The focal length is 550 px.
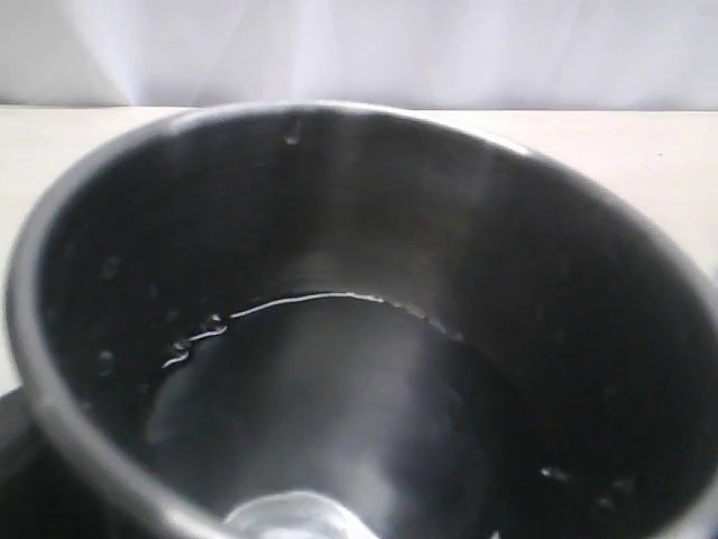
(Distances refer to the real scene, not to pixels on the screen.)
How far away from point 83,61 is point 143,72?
40mm

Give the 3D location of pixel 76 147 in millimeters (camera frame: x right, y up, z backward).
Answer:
(-183, 64, -366)

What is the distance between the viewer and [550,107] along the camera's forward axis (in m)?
0.57

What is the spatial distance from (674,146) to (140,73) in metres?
0.49

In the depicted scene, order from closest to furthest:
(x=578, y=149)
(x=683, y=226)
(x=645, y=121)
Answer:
(x=683, y=226), (x=578, y=149), (x=645, y=121)

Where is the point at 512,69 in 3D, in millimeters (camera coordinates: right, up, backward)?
(146, 165, -524)

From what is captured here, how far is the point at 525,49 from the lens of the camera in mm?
516

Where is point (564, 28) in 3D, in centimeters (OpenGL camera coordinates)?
(19.3, 20.0, -51.6)

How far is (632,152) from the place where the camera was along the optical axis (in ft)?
1.68

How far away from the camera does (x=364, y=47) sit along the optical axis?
1.519 feet

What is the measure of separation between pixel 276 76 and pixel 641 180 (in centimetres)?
31.6

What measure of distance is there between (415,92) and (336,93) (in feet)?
0.25

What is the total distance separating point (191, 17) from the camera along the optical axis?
0.41 m

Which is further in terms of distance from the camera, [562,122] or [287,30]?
[562,122]

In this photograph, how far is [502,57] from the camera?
0.51m

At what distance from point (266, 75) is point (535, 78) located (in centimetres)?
26.3

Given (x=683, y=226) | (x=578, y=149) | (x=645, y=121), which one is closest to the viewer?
(x=683, y=226)

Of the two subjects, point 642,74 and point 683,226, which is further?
point 642,74

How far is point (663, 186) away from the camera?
462 mm

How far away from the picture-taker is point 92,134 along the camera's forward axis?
1.254ft

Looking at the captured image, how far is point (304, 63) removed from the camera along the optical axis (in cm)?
45.6

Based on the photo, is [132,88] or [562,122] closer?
[132,88]

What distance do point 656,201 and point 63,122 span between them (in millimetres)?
446
